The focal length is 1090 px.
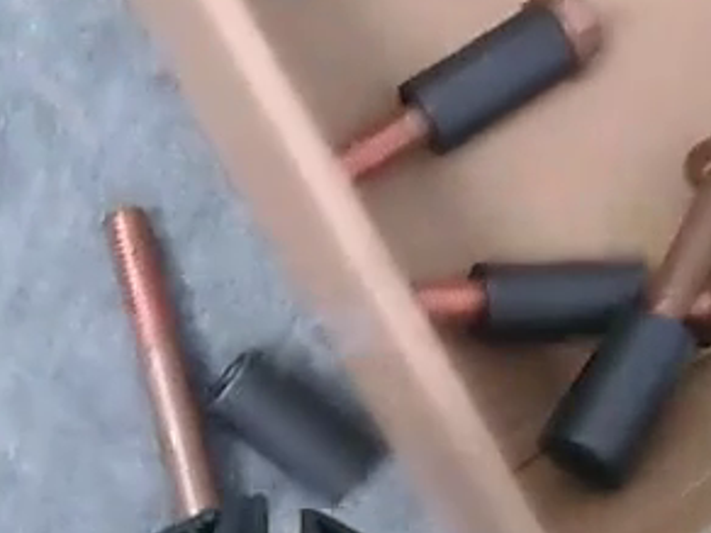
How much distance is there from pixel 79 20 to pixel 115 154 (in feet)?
0.091

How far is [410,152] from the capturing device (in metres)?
0.235

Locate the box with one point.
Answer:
(208, 62)

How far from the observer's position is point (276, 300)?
23.5cm

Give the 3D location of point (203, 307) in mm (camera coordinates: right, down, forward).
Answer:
(-32, 9, 231)

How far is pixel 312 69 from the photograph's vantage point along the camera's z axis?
0.237 meters

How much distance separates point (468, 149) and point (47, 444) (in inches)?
4.32

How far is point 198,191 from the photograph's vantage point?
0.232 m

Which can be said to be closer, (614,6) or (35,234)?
(35,234)

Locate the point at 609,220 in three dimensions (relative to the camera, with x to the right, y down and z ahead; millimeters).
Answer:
(58, -10, 250)

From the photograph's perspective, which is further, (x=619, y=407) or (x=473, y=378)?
(x=473, y=378)

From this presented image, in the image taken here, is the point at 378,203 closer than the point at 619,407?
No

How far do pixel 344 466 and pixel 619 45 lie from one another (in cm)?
11.5

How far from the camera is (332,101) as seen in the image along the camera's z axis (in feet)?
0.781

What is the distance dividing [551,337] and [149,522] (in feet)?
0.307

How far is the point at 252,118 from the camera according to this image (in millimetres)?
180

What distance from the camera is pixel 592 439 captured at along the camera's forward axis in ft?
0.695

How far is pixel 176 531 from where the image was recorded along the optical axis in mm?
119
